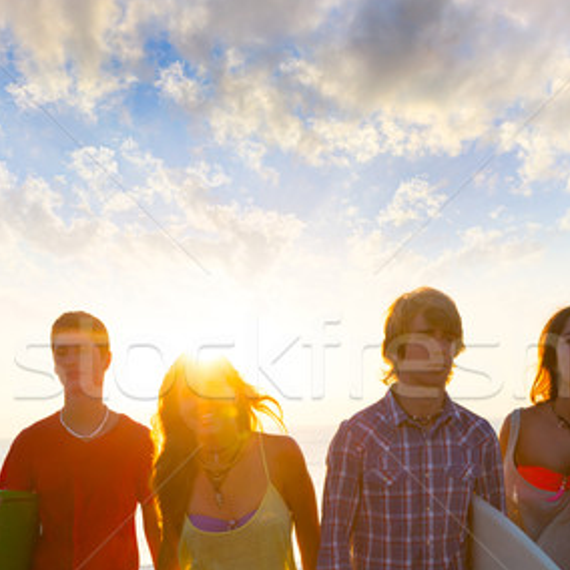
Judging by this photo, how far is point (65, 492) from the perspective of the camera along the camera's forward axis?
2513mm

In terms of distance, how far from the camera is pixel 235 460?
2.28m

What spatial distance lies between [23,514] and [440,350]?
1.47m

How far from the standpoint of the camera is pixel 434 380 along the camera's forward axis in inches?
86.0

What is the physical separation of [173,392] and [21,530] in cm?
76

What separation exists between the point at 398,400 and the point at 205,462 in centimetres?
59

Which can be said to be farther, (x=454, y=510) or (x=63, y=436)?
(x=63, y=436)

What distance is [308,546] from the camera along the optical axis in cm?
227

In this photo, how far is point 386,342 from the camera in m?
2.29

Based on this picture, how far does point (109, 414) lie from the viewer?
8.66 feet

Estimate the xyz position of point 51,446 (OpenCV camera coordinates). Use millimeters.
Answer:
(-753, 526, 2558)

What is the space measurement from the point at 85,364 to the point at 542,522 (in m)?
1.51

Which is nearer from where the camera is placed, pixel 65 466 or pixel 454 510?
pixel 454 510

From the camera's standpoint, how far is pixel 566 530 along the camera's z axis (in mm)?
2326

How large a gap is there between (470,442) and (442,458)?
4.0 inches

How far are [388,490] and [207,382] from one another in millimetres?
611

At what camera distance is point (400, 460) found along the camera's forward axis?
2144mm

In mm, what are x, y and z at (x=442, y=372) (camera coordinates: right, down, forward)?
(432, 245, 2189)

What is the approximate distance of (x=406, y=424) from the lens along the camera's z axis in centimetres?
218

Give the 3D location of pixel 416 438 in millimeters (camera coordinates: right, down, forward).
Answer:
(360, 426, 2170)
